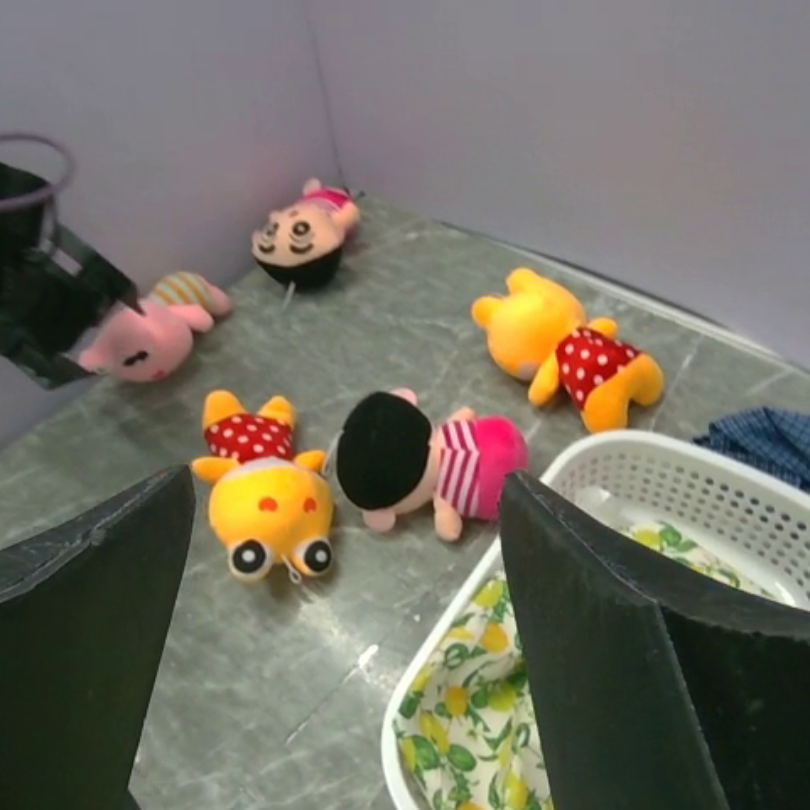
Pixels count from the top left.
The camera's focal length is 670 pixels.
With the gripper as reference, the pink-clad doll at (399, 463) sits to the right.
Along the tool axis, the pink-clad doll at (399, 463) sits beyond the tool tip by 10 in.
